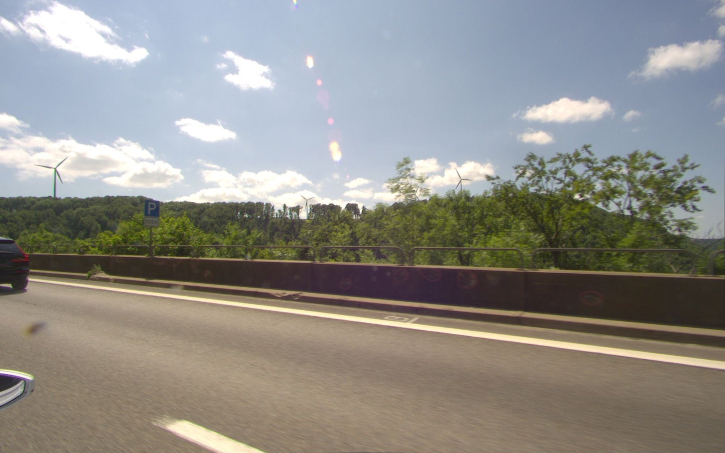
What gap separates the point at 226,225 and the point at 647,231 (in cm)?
2145

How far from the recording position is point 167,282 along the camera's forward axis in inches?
452

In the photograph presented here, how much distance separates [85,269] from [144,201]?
4.77m

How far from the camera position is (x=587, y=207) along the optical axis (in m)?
13.1

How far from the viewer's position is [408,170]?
533 inches

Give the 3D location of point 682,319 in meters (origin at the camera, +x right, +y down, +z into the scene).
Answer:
(4.84, 1.26, 5.61)

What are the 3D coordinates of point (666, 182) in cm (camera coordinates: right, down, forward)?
(1082, -176, 1323)

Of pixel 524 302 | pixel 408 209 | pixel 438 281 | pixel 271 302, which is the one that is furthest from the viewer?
pixel 408 209

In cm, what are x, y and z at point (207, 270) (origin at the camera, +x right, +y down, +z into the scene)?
(-479, 111, 1143)

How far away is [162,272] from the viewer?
12568 millimetres

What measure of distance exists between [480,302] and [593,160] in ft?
38.4

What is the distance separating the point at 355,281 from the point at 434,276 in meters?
1.94

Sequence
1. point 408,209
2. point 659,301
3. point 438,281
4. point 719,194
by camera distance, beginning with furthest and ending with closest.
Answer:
point 719,194
point 408,209
point 438,281
point 659,301

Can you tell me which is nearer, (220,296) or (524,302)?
(524,302)

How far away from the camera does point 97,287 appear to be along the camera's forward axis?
11.6m

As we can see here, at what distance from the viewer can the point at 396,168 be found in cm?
1390

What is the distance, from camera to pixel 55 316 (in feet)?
23.9

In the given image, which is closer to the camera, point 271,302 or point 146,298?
point 271,302

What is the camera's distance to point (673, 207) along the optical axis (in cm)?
1212

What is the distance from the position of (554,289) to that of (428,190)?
25.3 ft

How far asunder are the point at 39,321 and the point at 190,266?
504cm

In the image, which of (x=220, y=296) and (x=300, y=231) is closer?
(x=220, y=296)

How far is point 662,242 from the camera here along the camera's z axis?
14.3m
